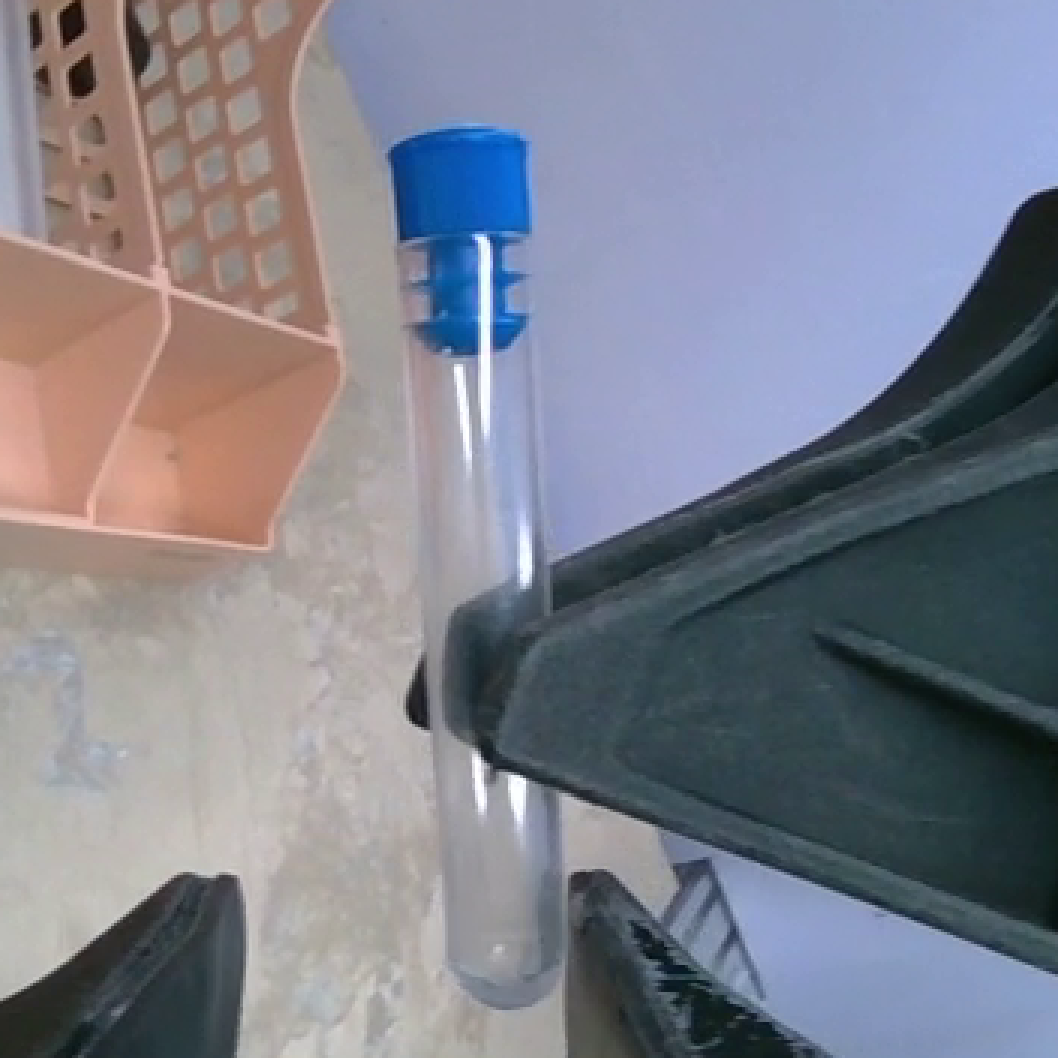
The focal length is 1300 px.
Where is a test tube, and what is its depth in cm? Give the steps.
Location: (461, 166)
Edges: (455, 131), (518, 1006)
Apparent size = √((518 - 455)² + (1006 - 131)²) = 877 px
Real size ≈ 8.4 cm
Distance = focal length × real size / apparent size = 1300 × 8.4 / 877 = 12.5 cm
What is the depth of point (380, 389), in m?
0.631
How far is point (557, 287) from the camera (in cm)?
67.7
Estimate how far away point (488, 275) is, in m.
0.117
